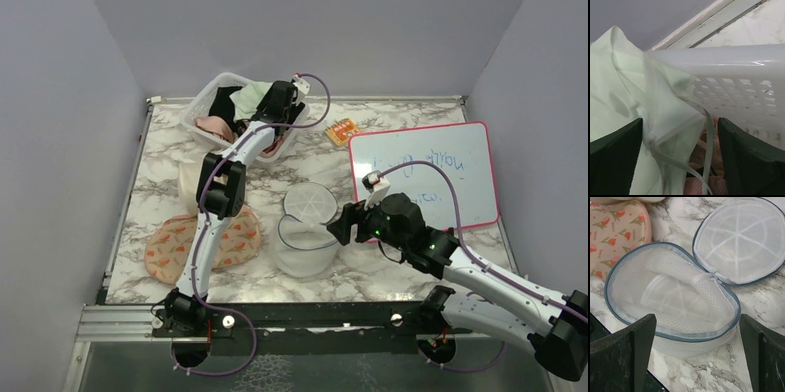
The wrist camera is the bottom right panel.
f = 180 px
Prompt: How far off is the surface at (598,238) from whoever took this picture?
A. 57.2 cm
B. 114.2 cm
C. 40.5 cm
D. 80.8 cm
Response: C

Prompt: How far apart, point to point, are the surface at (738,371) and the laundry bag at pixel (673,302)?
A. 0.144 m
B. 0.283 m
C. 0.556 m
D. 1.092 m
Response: A

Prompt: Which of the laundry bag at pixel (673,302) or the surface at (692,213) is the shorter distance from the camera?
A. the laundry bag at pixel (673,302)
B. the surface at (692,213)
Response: A

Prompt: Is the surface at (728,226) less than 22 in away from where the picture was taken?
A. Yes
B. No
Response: A

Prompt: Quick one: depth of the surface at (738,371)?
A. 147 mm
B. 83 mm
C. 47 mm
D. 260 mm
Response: D

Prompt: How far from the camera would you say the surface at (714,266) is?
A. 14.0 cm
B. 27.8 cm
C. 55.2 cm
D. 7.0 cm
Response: B

